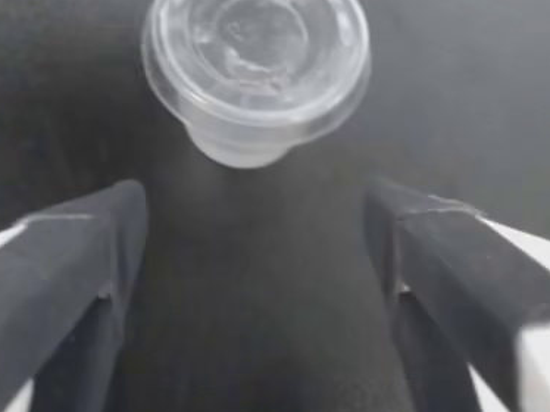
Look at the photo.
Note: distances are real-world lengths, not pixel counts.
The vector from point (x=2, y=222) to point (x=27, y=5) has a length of 5.4 centimetres.
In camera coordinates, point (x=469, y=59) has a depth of 22.1 centimetres.
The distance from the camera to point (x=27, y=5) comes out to 21.3 centimetres.
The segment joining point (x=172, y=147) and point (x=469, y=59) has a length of 7.4 centimetres.
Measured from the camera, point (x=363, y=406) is 18.5 centimetres away.
